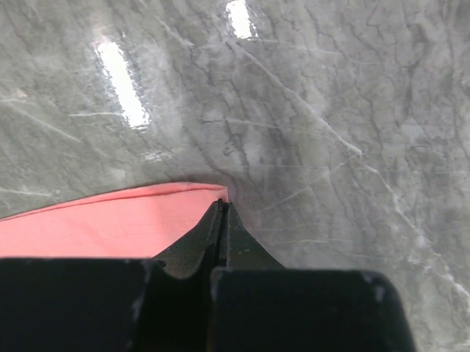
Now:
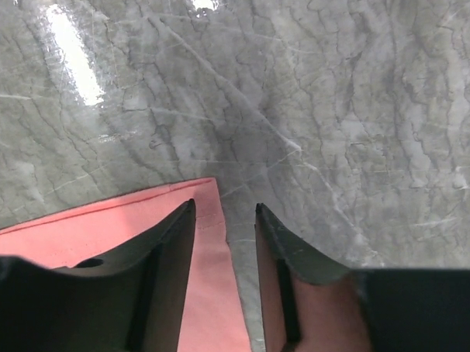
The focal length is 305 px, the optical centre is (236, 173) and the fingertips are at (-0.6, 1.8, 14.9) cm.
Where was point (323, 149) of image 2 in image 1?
[383, 152]
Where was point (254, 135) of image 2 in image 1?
[317, 140]
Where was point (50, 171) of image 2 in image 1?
[138, 177]
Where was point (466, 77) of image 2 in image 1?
out of view
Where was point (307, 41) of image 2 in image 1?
[367, 53]
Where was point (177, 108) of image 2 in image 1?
[248, 119]
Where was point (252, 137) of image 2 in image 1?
[316, 143]
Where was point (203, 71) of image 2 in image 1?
[272, 85]
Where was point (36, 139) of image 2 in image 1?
[129, 149]
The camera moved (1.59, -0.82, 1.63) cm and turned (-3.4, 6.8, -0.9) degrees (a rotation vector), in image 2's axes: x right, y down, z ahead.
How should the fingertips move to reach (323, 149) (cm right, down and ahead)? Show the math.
Same point in image 1: (383, 152)
Lens distortion: small
With the camera's turn undone = (383, 152) rotated by (3.4, -6.8, 0.9) degrees = (342, 137)
Shift in x = 342 - 323 = 19 px
Pixels from centre = 342 - 236 = 106 px
Depth = (focal length * move right - pixels from centre * move ahead) / shift = (305 * 1.59 - 106 * 1.63) / 19 = (484.95 - 172.78) / 19 = 312.17 / 19 = 16.4 cm
Right of the camera = (x - centre x) * depth / focal length = (323 - 236) * 16.4 / 305 = 4.7 cm
Down from the camera = (y - centre y) * depth / focal length = (149 - 173) * 16.4 / 305 = -1.3 cm
From the fingertips = (right, down, depth) - fingertips = (4.7, -1.3, 16.4) - (-0.6, 1.8, 14.9) = (5.3, -3.1, 1.5) cm
Is that point where the fingertips would close? no
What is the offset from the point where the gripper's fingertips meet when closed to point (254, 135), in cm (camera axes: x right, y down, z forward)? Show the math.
Same point in image 1: (317, 140)
Lens distortion: small
With the camera's turn undone = (317, 140) rotated by (3.4, -6.8, 0.9) degrees = (280, 124)
Shift in x = 280 - 254 = 26 px
Pixels from centre = 280 - 236 = 44 px
Depth = (focal length * move right - pixels from centre * move ahead) / shift = (305 * 1.59 - 44 * 1.63) / 26 = (484.95 - 71.72) / 26 = 413.23 / 26 = 15.9 cm
Right of the camera = (x - centre x) * depth / focal length = (254 - 236) * 15.9 / 305 = 0.9 cm
Down from the camera = (y - centre y) * depth / focal length = (135 - 173) * 15.9 / 305 = -2.0 cm
From the fingertips = (right, down, depth) - fingertips = (0.9, -2.0, 15.9) - (-0.6, 1.8, 14.9) = (1.5, -3.8, 1.0) cm
Is that point where the fingertips would close? no
